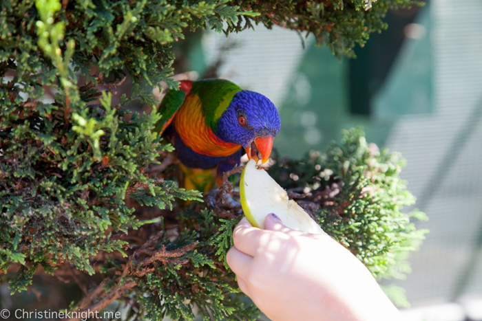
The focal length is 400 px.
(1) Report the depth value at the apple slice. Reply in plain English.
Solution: Maybe 9.0 inches.
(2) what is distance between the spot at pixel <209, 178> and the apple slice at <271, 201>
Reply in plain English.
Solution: roughly 5.9 inches
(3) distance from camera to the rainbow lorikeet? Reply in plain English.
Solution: 11.4 inches, roughly.
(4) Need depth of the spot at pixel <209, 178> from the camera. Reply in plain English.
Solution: Depth: 14.7 inches.
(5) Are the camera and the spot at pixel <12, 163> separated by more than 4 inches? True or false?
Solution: True.
